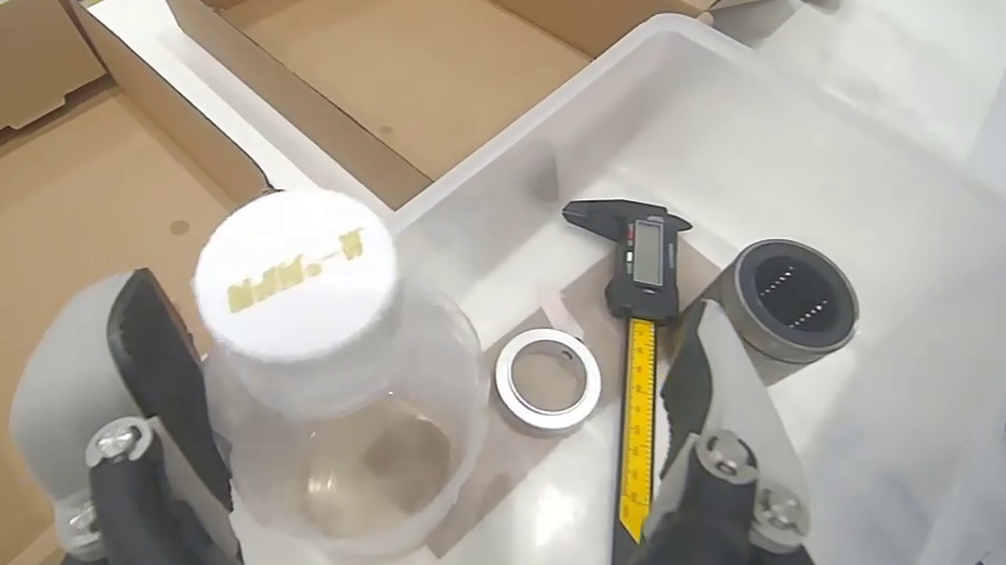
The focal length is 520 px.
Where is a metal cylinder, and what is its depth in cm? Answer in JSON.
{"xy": [789, 302], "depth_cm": 21.8}
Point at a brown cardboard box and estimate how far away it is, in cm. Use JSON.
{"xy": [404, 1], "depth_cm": 42.0}
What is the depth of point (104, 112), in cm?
35.5
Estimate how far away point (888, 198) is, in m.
0.233
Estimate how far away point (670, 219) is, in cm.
28.1
